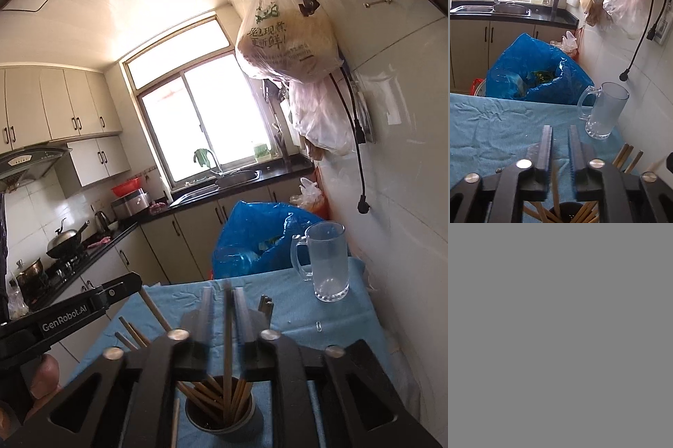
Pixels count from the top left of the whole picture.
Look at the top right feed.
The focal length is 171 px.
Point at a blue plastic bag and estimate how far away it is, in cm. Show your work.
Position in the image: (534, 70)
Opposite edges: (493, 63), (586, 74)
Size in the image = √((586 - 493)² + (74 - 63)²) = 94 px
True size ≈ 41.5 cm
Depth = focal length × true size / size in the image = 171 × 41.5 / 94 = 75.5 cm
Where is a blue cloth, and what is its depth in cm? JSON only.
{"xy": [451, 136], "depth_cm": 35.6}
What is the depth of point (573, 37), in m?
1.17
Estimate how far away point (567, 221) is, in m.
0.21
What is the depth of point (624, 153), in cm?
20.6
